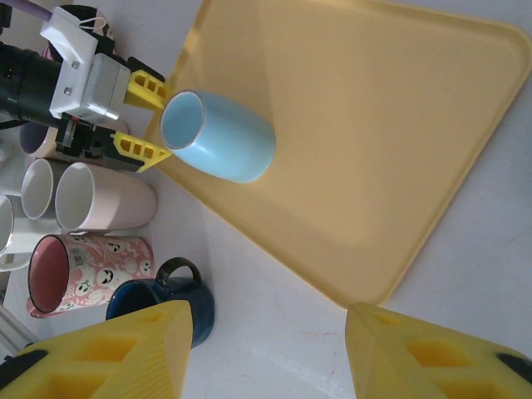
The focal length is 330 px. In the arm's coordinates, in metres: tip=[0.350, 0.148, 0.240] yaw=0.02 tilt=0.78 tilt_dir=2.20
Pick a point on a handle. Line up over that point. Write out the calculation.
Handle: at (172, 263)
Going straight down, the gripper lands at: (393, 271)
Error right in the picture ~ -0.199 m
Error up in the picture ~ 0.003 m
Picture right, in the arm's axes = (cos(yaw), sin(yaw)) = (cos(0.02), sin(0.02)) = (1.000, 0.020)
Picture up, in the arm's axes = (-sin(yaw), cos(yaw)) = (-0.020, 1.000)
Move = error right * picture right + error up * picture up = -0.199 * (1.000, 0.020) + 0.003 * (-0.020, 1.000) = (-0.199, -0.001) m
Target = tip + move = (0.350, 0.148) + (-0.199, -0.001) = (0.151, 0.147) m
Distance to move = sqrt((-0.199)**2 + (-0.001)**2) = 0.199 m
Lined up already (within 0.02 m)? 0.199 >= 0.02, so no
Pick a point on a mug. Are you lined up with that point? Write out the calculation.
Mug: at (219, 136)
Going straight down, the gripper lands at: (393, 271)
Error right in the picture ~ -0.135 m
Error up in the picture ~ 0.121 m
Picture right, in the arm's axes = (cos(yaw), sin(yaw)) = (cos(0.02), sin(0.02)) = (1.000, 0.020)
Picture up, in the arm's axes = (-sin(yaw), cos(yaw)) = (-0.020, 1.000)
Move = error right * picture right + error up * picture up = -0.135 * (1.000, 0.020) + 0.121 * (-0.020, 1.000) = (-0.137, 0.118) m
Target = tip + move = (0.350, 0.148) + (-0.137, 0.118) = (0.213, 0.266) m
Distance to move = sqrt((-0.137)**2 + 0.118**2) = 0.181 m
Lined up (within 0.02 m)? 0.181 >= 0.02, so no
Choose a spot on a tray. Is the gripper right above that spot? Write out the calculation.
Tray: at (385, 97)
Going straight down, the gripper lands at: (393, 271)
Error right in the picture ~ 0.000 m
Error up in the picture ~ 0.160 m
Picture right, in the arm's axes = (cos(yaw), sin(yaw)) = (cos(0.02), sin(0.02)) = (1.000, 0.020)
Picture up, in the arm's axes = (-sin(yaw), cos(yaw)) = (-0.020, 1.000)
Move = error right * picture right + error up * picture up = 0.000 * (1.000, 0.020) + 0.160 * (-0.020, 1.000) = (-0.003, 0.160) m
Target = tip + move = (0.350, 0.148) + (-0.003, 0.160) = (0.347, 0.308) m
Distance to move = sqrt((-0.003)**2 + 0.160**2) = 0.160 m
Lined up (within 0.02 m)? 0.160 >= 0.02, so no
